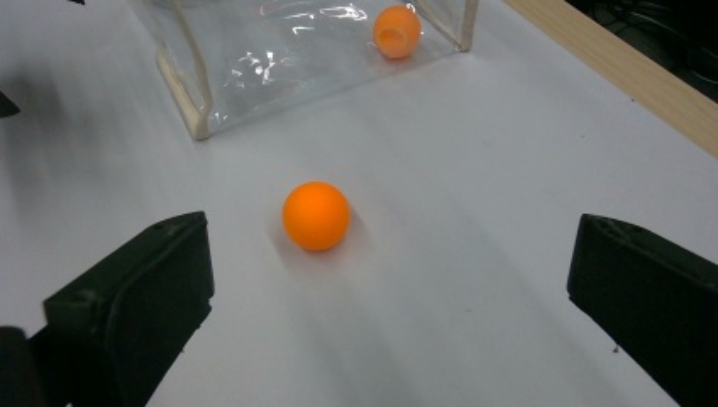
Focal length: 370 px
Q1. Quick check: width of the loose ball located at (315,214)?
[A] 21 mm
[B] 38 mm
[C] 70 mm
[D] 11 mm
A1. [B] 38 mm

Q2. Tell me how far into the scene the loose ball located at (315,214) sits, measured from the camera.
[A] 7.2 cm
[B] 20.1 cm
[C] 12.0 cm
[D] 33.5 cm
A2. [B] 20.1 cm

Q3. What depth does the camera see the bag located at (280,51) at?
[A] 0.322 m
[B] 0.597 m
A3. [A] 0.322 m

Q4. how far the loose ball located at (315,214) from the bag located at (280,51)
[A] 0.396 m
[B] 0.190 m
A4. [B] 0.190 m

